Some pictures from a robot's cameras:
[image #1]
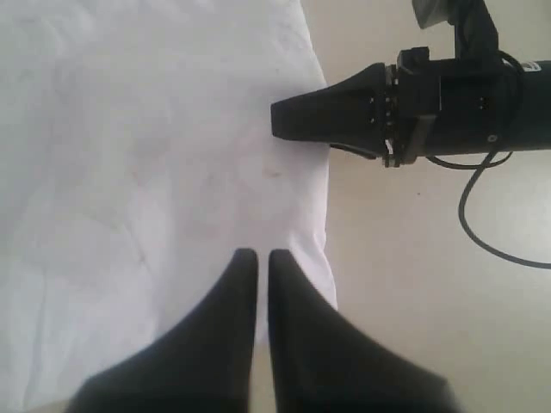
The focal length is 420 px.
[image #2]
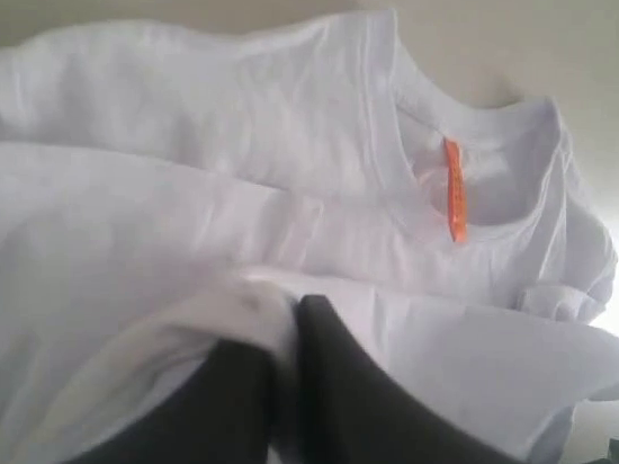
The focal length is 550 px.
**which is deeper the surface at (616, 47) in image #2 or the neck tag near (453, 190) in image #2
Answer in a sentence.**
It's the surface at (616, 47) in image #2.

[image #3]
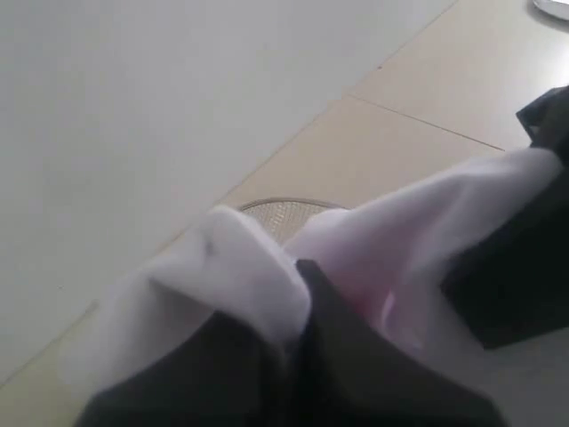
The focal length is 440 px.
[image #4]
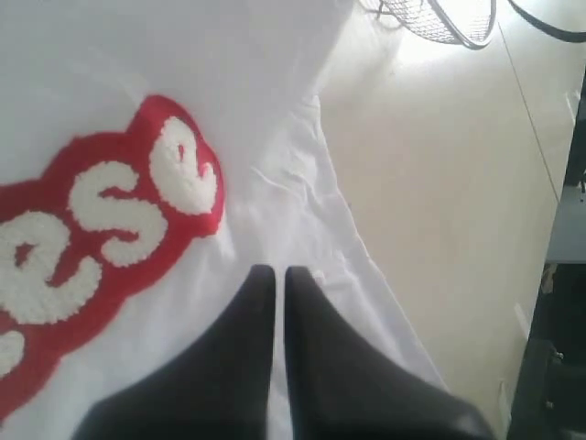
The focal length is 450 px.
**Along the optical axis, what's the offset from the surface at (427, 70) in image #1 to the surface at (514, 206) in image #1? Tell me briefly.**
8.0 inches, approximately.

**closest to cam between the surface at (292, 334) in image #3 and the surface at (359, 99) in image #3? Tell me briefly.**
Looks like the surface at (292, 334) in image #3.

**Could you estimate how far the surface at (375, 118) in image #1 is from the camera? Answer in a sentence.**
The surface at (375, 118) in image #1 sits about 10.0 inches away.

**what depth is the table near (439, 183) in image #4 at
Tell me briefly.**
17.5 inches or so.

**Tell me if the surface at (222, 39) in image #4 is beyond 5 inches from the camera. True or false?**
True

